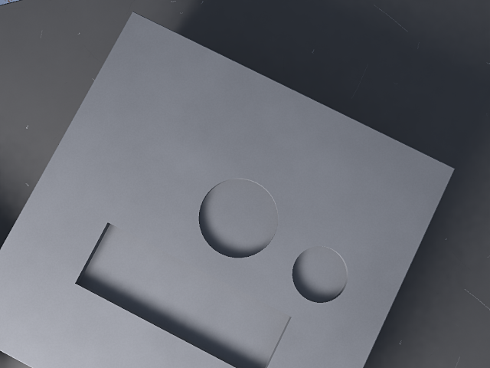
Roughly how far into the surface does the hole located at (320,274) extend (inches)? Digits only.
0.2
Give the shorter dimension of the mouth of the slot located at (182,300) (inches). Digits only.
1.5
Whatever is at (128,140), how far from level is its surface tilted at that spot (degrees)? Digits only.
0
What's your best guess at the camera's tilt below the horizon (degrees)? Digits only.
83
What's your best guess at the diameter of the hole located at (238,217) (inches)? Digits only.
1.8
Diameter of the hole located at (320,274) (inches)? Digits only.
1.2
